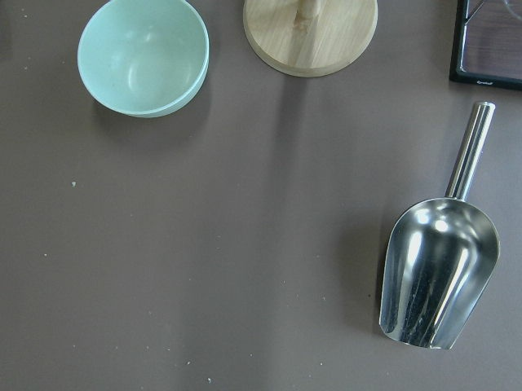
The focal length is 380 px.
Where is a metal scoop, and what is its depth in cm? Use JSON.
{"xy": [443, 246], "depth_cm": 36.2}
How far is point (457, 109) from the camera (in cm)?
40.2
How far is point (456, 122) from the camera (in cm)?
40.0
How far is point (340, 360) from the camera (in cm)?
37.4
